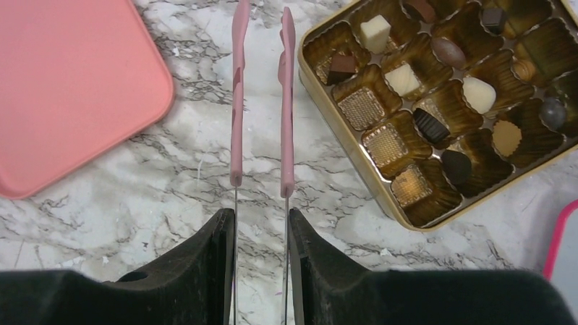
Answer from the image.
[request] Going 10 centimeters along the direction the fingers point: short of the pink tray at (69,85) still?
[reply] Yep
[request] side-to-side offset of the pink tray at (69,85) from fingertips
No need to be exact.
[reply] 20 centimeters to the left.
